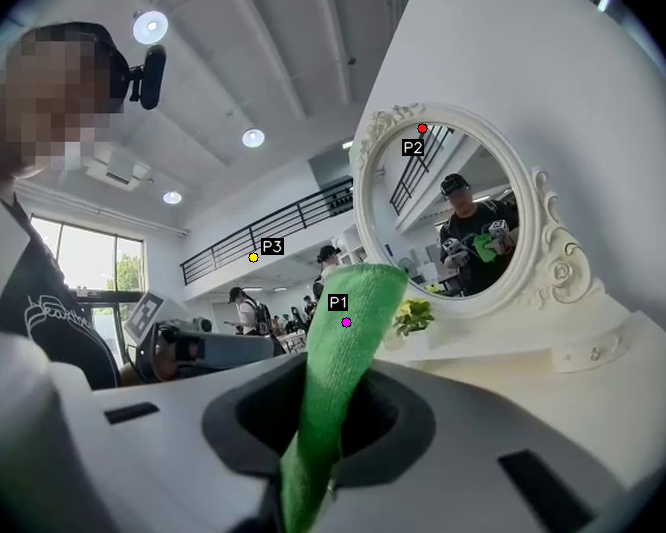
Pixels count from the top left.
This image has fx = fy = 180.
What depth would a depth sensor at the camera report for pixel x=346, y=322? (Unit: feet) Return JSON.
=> {"value_ft": 0.3}
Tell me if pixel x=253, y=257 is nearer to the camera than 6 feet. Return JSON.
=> {"value": false}
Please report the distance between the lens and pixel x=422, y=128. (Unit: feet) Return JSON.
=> {"value_ft": 1.5}
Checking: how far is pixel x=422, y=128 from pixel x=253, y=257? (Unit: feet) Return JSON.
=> {"value_ft": 15.1}
